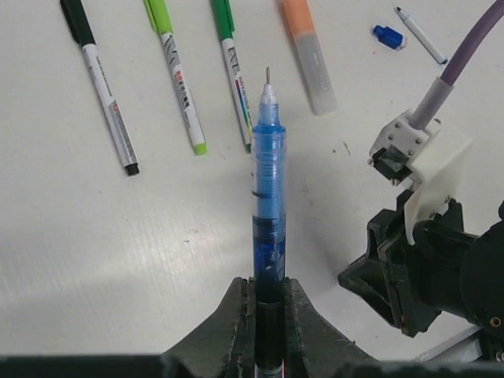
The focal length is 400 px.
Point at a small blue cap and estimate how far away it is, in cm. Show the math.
Position in the image: (387, 36)
Edge pixels: (372, 27), (405, 46)
Apparent size = sqrt((405 - 372)**2 + (46 - 27)**2) = 38 px
Physical size ~ 4.2 cm
Distance from the camera = focal length * physical size / apparent size = 400 * 4.2 / 38 = 44.2 cm
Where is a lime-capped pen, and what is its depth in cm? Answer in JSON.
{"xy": [176, 72], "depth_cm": 31.8}
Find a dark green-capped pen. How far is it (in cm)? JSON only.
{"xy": [232, 67], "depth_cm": 34.2}
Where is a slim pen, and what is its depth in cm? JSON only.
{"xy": [421, 35], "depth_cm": 45.2}
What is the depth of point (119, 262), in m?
0.298
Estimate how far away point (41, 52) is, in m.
0.283
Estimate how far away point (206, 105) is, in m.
0.337
